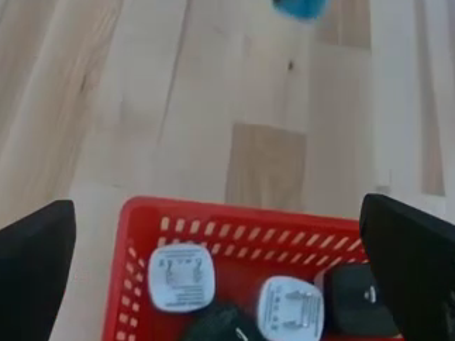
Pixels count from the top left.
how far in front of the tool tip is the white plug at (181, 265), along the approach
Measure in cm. 7.9 centimeters
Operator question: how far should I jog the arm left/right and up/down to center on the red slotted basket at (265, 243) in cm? Right by 3.0 centimeters, down by 6.9 centimeters
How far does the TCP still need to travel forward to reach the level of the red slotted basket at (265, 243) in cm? 9.2 centimeters
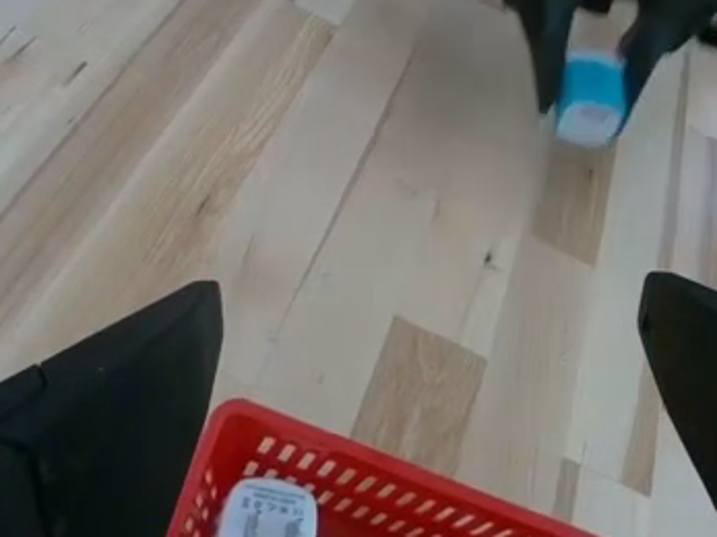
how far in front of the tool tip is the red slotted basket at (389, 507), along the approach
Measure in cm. 7.6 centimeters
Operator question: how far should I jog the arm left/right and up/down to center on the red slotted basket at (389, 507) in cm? Left by 0.7 centimeters, down by 12.2 centimeters
